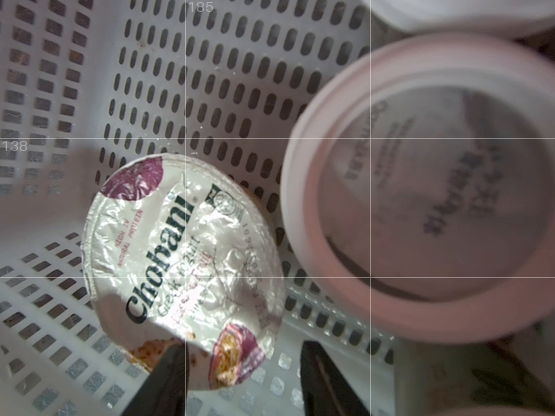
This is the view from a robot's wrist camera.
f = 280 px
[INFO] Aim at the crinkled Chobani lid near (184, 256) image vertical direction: Up.
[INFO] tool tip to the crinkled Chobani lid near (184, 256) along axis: 32 mm.
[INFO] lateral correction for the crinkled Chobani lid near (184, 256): 25 mm left.
